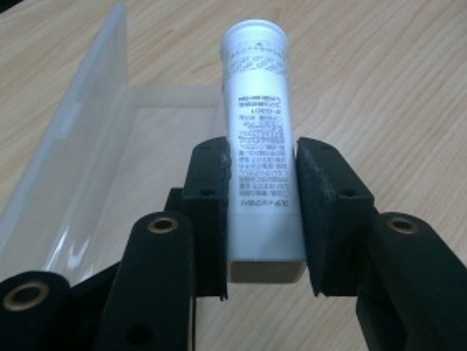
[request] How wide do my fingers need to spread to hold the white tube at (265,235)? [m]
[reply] 0.018
